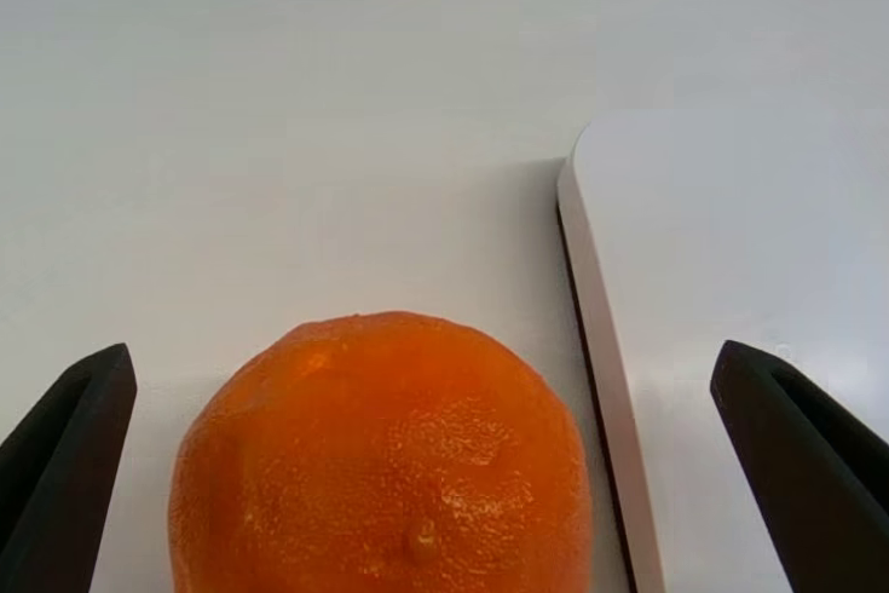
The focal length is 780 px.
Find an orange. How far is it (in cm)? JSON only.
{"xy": [382, 484], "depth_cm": 11.3}
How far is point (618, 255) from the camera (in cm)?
16.9
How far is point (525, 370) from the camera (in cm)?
13.1
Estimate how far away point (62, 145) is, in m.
0.19
